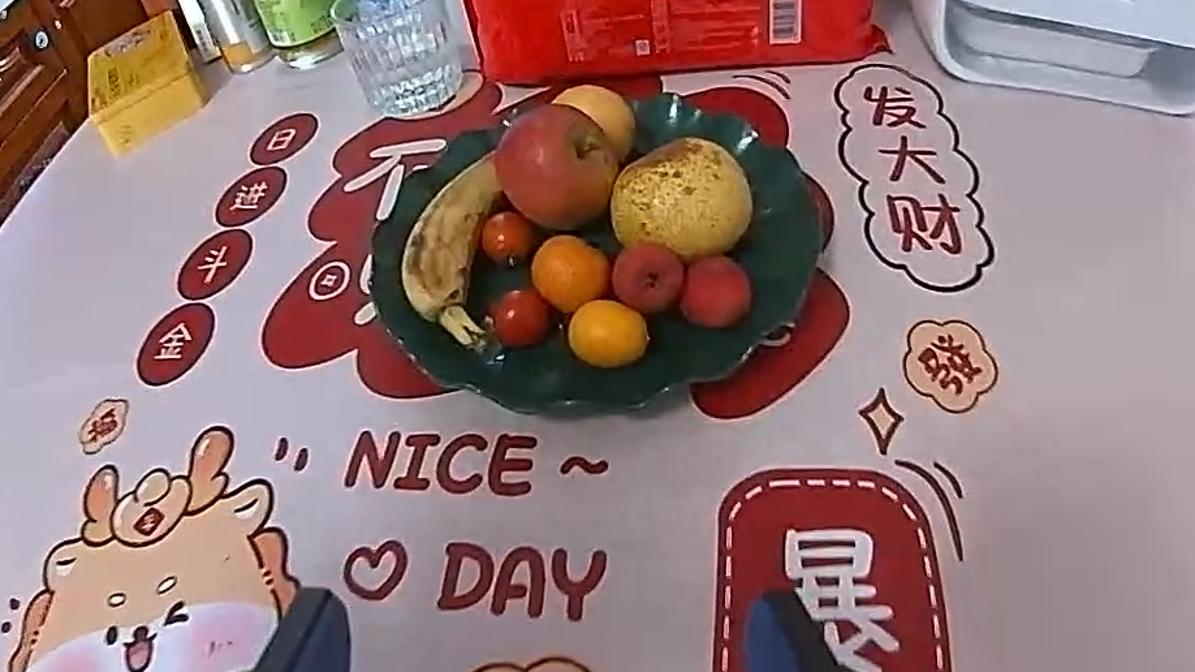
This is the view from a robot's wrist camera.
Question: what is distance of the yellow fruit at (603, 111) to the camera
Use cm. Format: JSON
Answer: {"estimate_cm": 42.1}

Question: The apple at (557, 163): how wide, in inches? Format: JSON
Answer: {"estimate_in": 2.4}

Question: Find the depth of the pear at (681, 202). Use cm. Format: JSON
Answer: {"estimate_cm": 35.5}

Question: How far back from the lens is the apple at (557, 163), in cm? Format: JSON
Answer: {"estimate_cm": 37.7}

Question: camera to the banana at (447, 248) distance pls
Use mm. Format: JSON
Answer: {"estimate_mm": 391}

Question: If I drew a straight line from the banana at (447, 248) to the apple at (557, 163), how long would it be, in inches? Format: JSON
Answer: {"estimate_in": 2.7}

